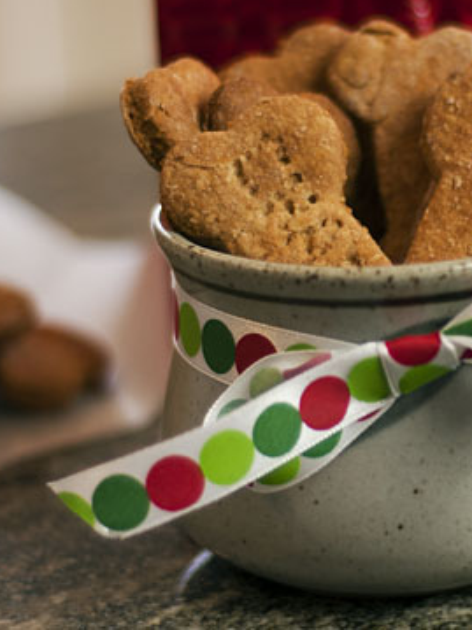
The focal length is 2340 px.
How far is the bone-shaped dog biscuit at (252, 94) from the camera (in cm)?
51.2
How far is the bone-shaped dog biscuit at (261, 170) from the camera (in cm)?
49.0
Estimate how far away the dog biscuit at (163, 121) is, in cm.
50.5
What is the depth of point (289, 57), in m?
0.54
